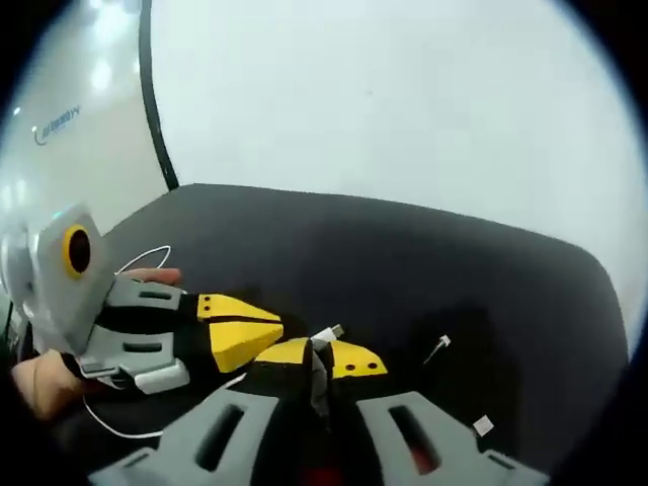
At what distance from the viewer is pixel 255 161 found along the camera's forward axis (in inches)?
16.05

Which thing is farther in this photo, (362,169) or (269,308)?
(362,169)

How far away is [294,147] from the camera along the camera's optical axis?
13.27 inches

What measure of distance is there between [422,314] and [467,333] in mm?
38

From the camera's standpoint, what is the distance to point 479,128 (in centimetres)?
17.1

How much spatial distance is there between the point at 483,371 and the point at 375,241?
0.16 meters

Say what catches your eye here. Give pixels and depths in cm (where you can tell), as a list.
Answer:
- dark grey table (426, 273): 16.9 cm
- thin white wire (327, 335)

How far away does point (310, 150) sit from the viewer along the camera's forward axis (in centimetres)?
32.4

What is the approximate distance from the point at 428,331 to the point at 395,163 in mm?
219

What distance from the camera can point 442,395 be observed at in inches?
3.37

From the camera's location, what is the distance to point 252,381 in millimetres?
66

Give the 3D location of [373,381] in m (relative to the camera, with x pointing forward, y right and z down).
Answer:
(0.070, 0.021, 0.055)

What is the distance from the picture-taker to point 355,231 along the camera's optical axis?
24.0 cm

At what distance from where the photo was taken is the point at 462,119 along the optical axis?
179 mm

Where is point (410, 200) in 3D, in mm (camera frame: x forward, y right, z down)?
(279, 126, -59)

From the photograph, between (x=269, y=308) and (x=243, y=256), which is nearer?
(x=269, y=308)

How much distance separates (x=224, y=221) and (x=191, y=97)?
0.41 meters

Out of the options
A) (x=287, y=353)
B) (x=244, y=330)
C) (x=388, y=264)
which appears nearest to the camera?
(x=287, y=353)
